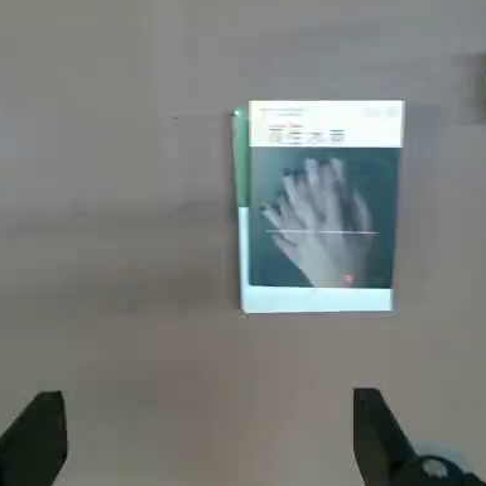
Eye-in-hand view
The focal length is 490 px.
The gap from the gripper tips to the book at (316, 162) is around 415 millimeters.
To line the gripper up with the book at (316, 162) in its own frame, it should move 91 millimeters to the right and 74 millimeters up.
